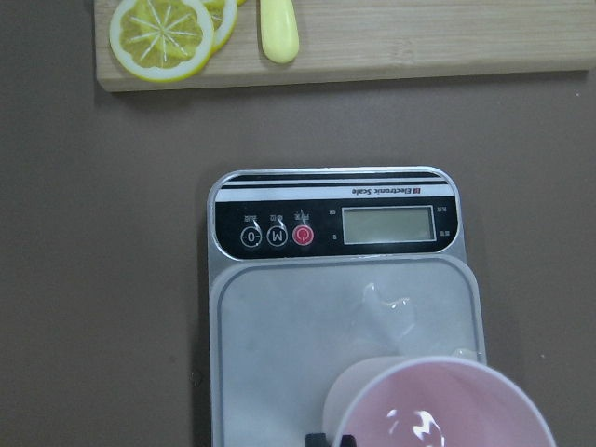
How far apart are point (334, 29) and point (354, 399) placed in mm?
215

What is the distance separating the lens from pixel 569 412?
0.876ft

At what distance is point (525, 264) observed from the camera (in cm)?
27.8

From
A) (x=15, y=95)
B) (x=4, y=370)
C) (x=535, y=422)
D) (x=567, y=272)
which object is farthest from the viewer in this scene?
(x=567, y=272)

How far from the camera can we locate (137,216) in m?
0.257

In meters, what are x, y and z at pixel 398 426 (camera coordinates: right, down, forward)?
(0.050, 0.101, 0.219)

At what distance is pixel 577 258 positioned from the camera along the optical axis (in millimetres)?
283

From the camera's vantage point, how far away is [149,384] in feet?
0.800

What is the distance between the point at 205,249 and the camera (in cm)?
25.9

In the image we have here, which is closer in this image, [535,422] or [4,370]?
[535,422]

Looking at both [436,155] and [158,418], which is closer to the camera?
[158,418]

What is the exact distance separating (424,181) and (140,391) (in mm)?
203

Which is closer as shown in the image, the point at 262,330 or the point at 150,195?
the point at 262,330

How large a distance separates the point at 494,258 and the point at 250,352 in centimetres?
16.7

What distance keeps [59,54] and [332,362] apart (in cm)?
24.6

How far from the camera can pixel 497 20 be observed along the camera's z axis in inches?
11.18

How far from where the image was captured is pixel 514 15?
286 millimetres

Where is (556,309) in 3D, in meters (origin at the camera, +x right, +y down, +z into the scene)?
(0.165, 0.053, 0.276)

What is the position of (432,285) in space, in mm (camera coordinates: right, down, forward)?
(72, 32, 233)

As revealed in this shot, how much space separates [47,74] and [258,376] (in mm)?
220

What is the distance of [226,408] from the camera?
0.213m

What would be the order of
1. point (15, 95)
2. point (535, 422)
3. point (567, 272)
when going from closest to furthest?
1. point (535, 422)
2. point (15, 95)
3. point (567, 272)

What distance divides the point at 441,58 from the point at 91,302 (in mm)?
260
